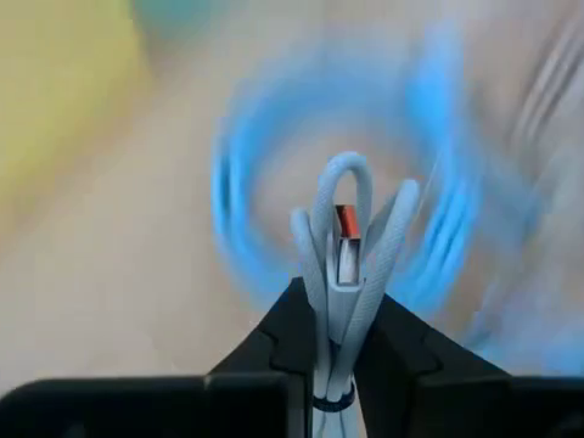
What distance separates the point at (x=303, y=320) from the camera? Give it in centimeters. about 7.8 cm
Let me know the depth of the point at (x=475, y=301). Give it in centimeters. about 22.3 cm
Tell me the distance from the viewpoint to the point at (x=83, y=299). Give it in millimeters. about 224 mm
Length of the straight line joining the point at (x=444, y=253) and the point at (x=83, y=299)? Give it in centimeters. about 20.9 cm
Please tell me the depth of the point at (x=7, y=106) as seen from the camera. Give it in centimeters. about 23.1 cm
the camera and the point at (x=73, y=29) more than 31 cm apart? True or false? false
